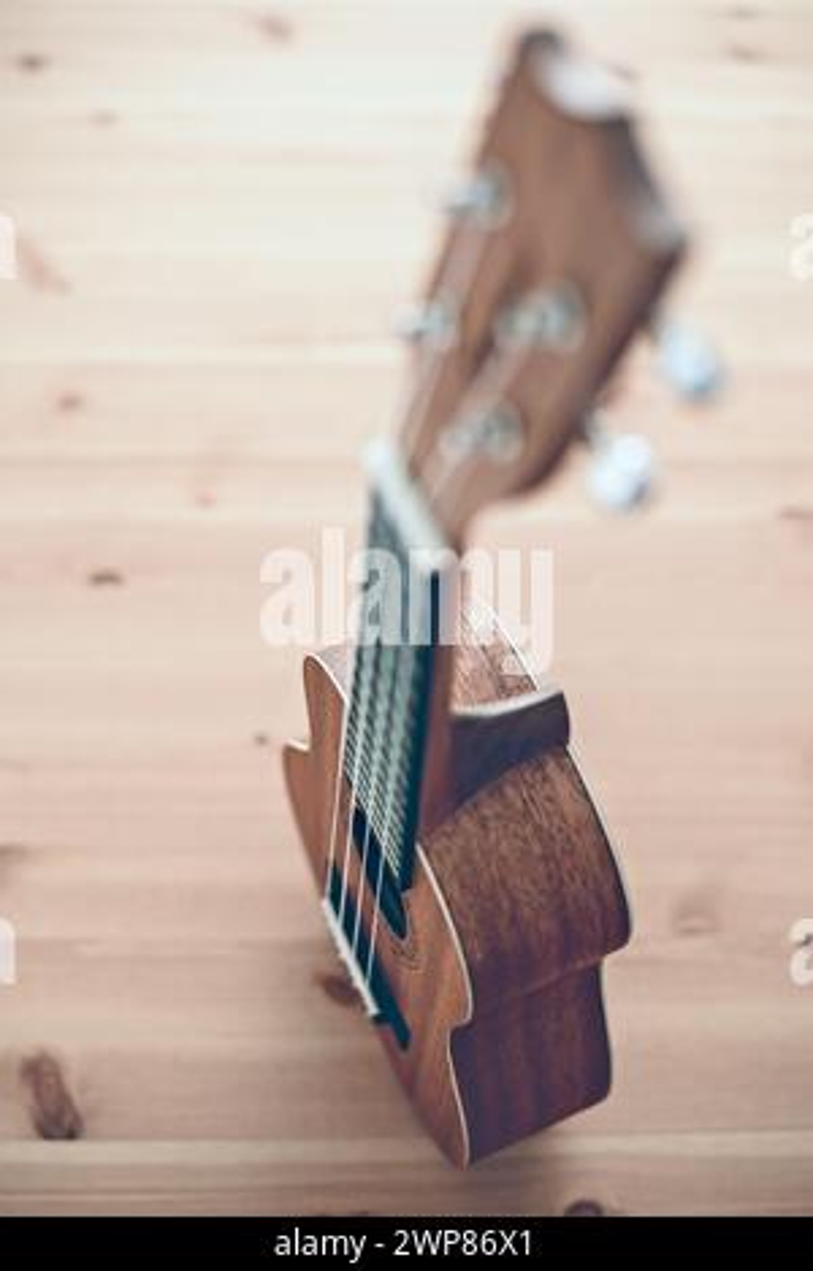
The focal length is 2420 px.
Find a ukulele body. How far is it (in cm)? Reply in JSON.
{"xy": [486, 911], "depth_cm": 72.9}
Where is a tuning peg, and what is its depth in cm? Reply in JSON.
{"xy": [619, 467], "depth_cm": 56.3}
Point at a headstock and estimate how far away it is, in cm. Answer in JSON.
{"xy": [532, 283], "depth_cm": 57.3}
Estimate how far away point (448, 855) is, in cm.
72.7
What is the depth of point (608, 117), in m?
0.538
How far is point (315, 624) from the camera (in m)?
0.943
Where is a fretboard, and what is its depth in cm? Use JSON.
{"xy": [394, 662], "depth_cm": 68.6}
